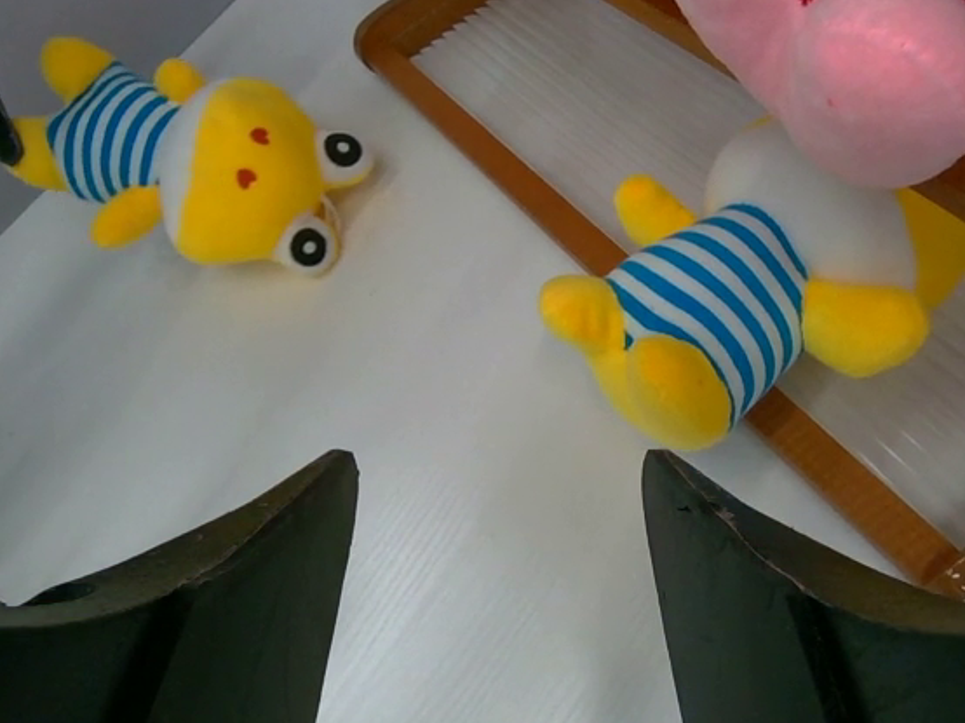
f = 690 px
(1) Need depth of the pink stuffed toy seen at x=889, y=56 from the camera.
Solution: The photo places the pink stuffed toy seen at x=889, y=56 at a depth of 0.117 m.
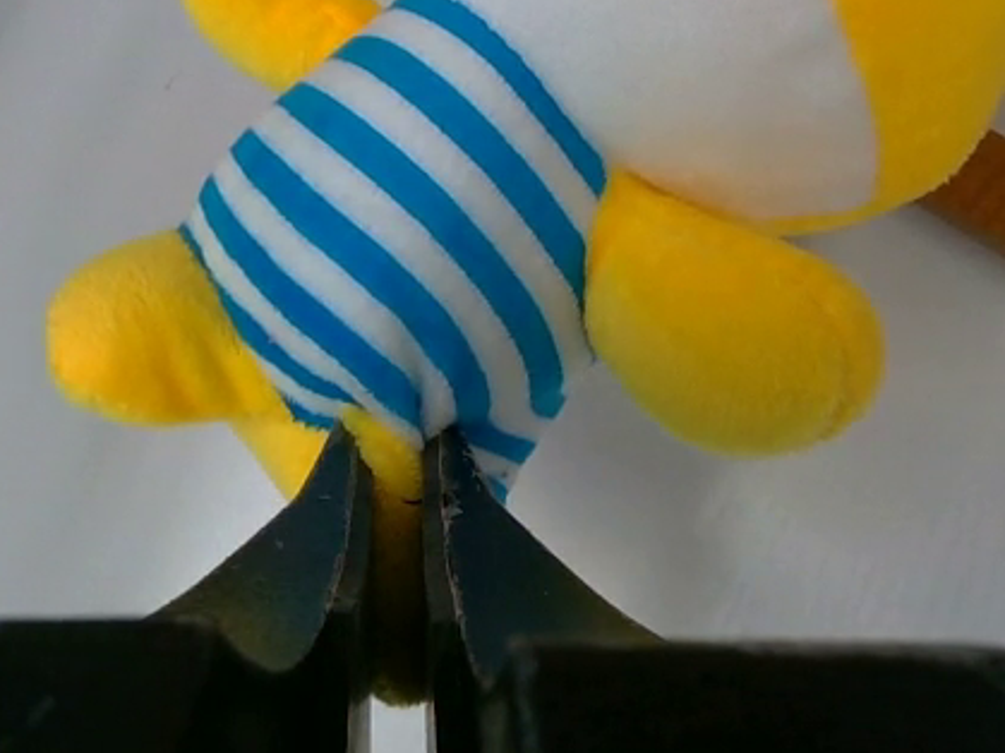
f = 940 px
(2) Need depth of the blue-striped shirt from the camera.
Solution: The photo places the blue-striped shirt at a depth of 0.130 m.
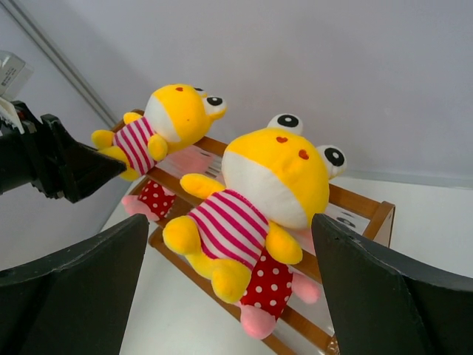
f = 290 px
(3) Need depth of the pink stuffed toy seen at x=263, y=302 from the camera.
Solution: The photo places the pink stuffed toy seen at x=263, y=302 at a depth of 0.360 m.
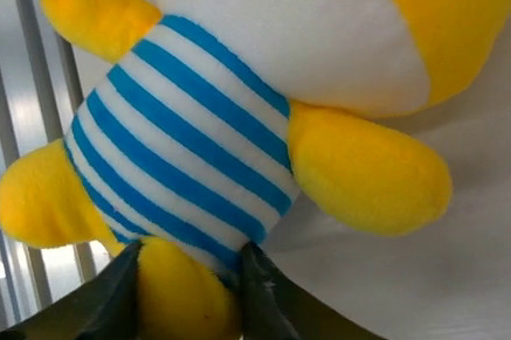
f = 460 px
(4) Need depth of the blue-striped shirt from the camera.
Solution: The photo places the blue-striped shirt at a depth of 0.121 m.
